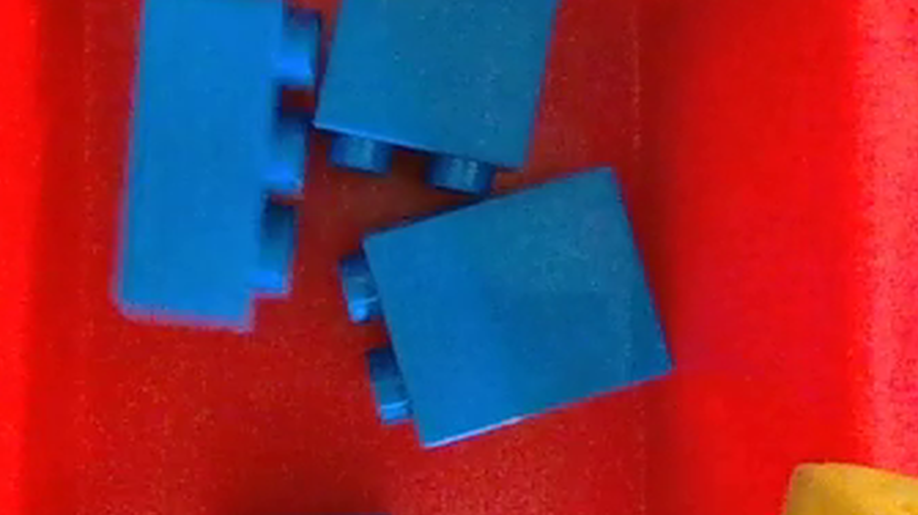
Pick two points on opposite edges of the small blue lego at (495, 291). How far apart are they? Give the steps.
Real span ≈ 3.1 cm
Edges: (469, 206), (534, 413)
Span in the image = √((534 - 469)² + (413 - 206)²) = 217 px
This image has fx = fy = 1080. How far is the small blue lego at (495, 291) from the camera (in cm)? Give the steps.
Depth = focal length × real span / span in the image = 1080 × 3.1 / 217 = 15.4 cm
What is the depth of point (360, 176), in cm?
18.8
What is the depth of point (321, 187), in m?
0.19
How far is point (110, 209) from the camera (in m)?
0.19
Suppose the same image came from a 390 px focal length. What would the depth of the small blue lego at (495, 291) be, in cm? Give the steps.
Depth = focal length × real span / span in the image = 390 × 3.1 / 217 = 5.6 cm
